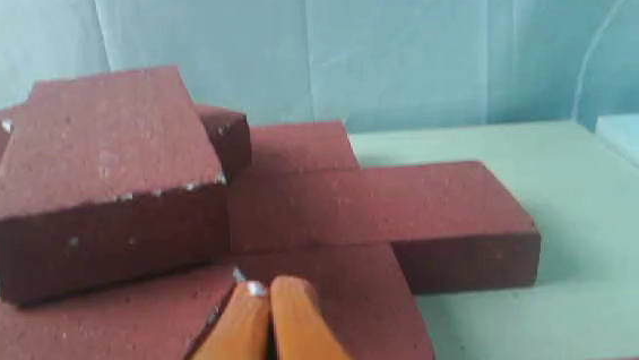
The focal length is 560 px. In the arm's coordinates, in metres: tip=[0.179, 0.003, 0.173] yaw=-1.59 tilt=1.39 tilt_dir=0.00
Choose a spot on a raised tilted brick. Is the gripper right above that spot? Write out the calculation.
Raised tilted brick: at (108, 179)
Spot straight below the gripper: below the image
Offset right in the image: about -0.092 m
Offset up in the image: about 0.167 m
Image right, in the arm's axes = (cos(yaw), sin(yaw)) = (cos(-1.59), sin(-1.59)) = (-0.019, -1.000)
Image up, in the arm's axes = (-sin(yaw), cos(yaw)) = (1.000, -0.019)
Move = offset right * image right + offset up * image up = -0.092 * (-0.019, -1.000) + 0.167 * (1.000, -0.019) = (0.169, 0.089) m
Goal = tip + move = (0.179, 0.003) + (0.169, 0.089) = (0.348, 0.092) m
Distance to move = sqrt(0.169^2 + 0.089^2) = 0.191 m
Lined up (within 0.02 m)? 0.191 >= 0.02, so no
